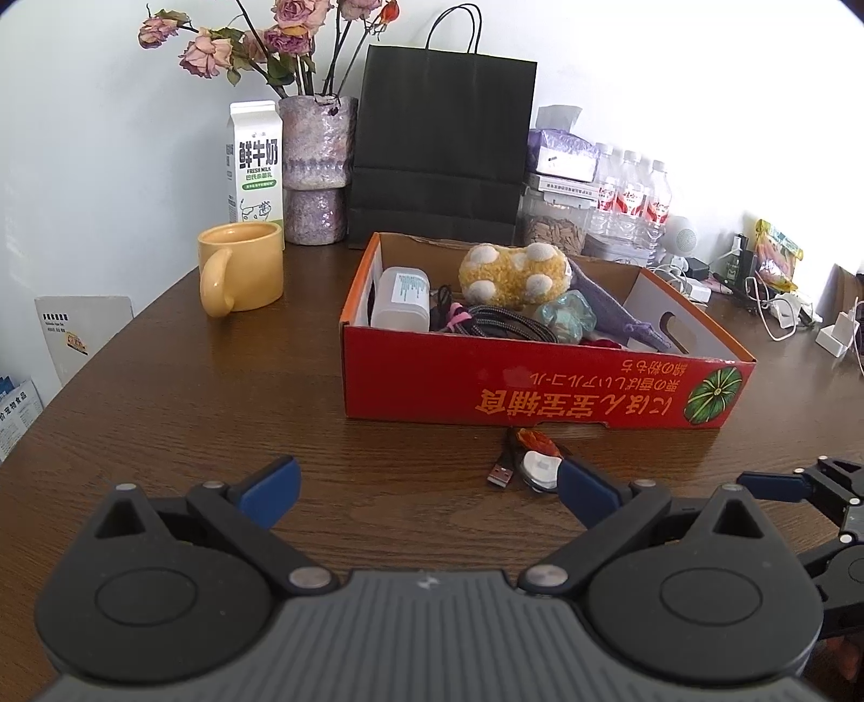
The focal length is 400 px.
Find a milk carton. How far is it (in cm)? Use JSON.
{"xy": [255, 168], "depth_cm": 48.3}
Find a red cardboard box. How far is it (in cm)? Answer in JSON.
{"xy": [540, 389], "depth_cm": 25.5}
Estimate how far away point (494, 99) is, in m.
0.491
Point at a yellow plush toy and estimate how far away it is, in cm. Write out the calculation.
Location: (513, 273)
Opposite edges: (458, 277), (569, 275)
Size in the image = sqrt((569 - 458)^2 + (277 - 275)^2) = 111 px
Real size: about 10.0 cm
Depth = focal length * real size / size in the image = 400 * 10.0 / 111 = 36.0 cm
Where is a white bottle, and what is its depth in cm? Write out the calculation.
Location: (403, 297)
Opposite edges: (376, 297), (429, 301)
Size in the image = sqrt((429 - 376)^2 + (301 - 297)^2) = 53 px
Real size: about 3.8 cm
Depth = focal length * real size / size in the image = 400 * 3.8 / 53 = 28.7 cm
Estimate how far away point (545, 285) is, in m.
0.329
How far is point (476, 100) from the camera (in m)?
0.496
